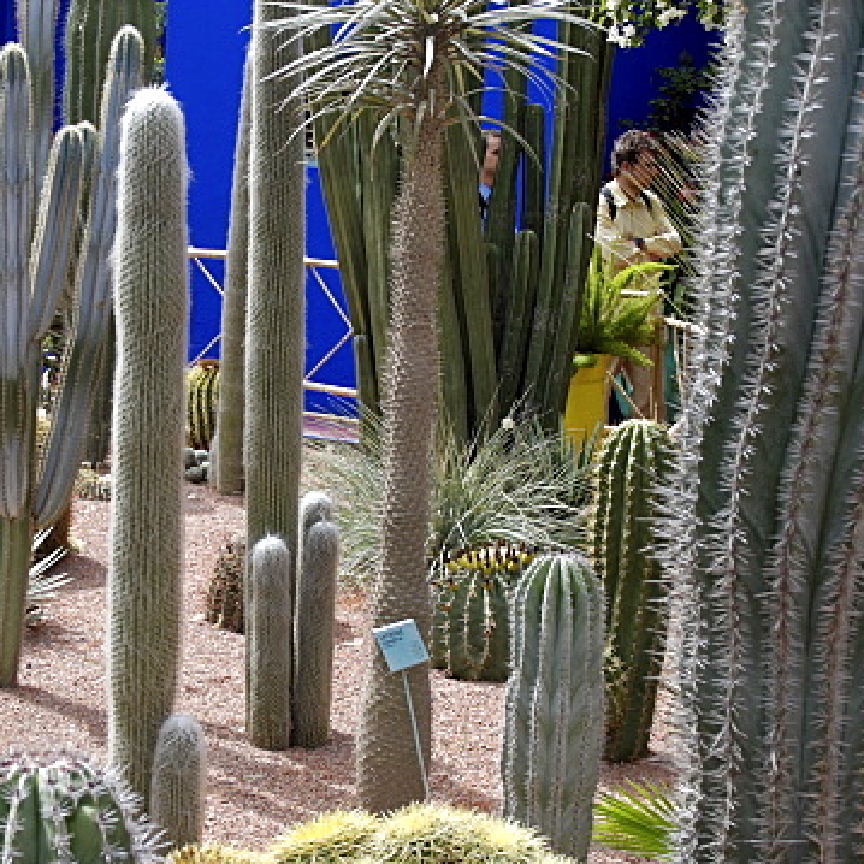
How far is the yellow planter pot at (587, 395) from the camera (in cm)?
853.1
